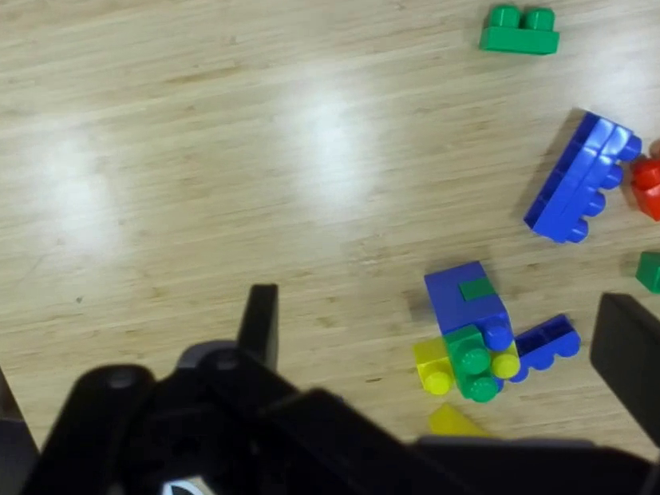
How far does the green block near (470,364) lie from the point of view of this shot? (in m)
0.497 m
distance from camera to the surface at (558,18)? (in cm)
54.2 cm
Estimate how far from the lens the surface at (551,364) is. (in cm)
64.3 cm
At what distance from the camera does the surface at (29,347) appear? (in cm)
69.5 cm
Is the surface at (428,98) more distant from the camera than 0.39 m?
Yes
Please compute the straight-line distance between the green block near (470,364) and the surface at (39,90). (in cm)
48.5 cm
